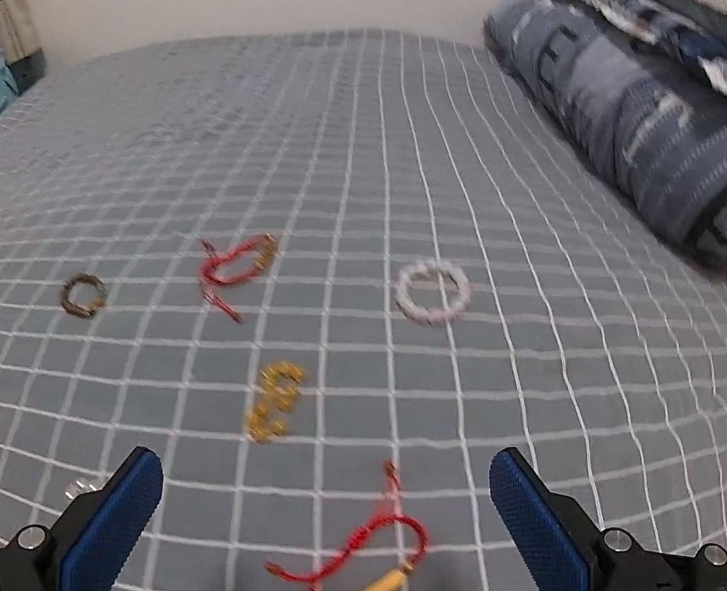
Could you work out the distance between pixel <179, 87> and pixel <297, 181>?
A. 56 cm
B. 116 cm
A
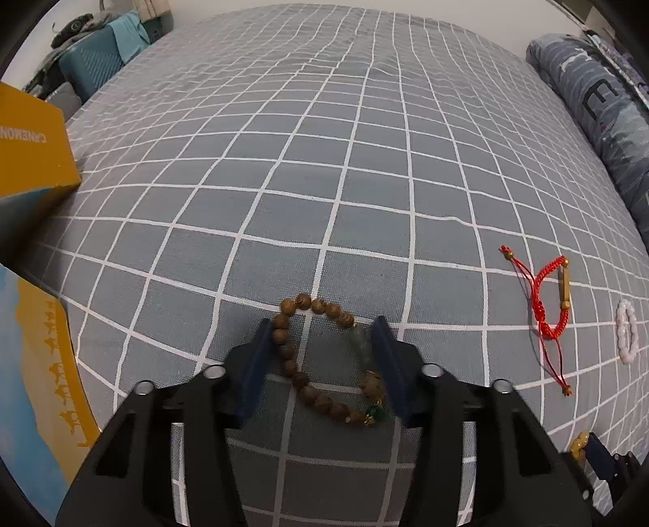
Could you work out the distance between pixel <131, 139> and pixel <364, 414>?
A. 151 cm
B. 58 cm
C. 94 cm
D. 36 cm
D
